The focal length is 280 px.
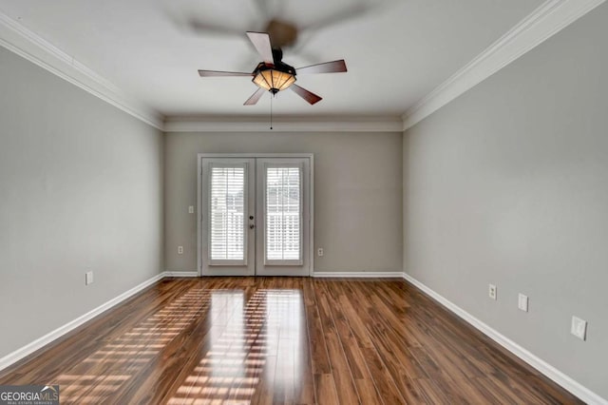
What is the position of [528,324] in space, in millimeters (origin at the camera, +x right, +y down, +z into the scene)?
(1790, 972, 2227)

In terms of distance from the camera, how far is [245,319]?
9.85 ft

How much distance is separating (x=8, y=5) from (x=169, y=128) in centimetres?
273

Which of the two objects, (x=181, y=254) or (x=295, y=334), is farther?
(x=181, y=254)

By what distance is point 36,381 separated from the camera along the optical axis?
1963 millimetres

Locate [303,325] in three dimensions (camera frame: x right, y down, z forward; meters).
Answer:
(0.00, 1.26, 2.86)

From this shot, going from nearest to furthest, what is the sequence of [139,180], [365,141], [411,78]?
[411,78]
[139,180]
[365,141]

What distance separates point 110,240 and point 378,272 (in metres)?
3.90

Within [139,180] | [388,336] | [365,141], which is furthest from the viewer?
[365,141]

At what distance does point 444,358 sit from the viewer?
2270 mm

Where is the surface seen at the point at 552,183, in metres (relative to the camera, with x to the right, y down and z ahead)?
(1.82, -0.14, 2.04)

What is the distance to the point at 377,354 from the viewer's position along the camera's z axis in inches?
91.5

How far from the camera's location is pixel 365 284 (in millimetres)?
4332

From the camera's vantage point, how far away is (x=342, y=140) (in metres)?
4.74

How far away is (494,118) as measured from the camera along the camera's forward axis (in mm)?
2619

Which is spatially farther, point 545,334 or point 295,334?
point 295,334

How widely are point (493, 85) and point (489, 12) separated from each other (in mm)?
738

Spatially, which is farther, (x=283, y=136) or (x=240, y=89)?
(x=283, y=136)

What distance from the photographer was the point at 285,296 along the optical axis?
3.77 metres

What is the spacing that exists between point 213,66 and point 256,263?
305 cm

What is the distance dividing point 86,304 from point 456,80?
4.73 meters

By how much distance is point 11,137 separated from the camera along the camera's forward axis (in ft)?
7.28

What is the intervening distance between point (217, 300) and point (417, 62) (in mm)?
3599
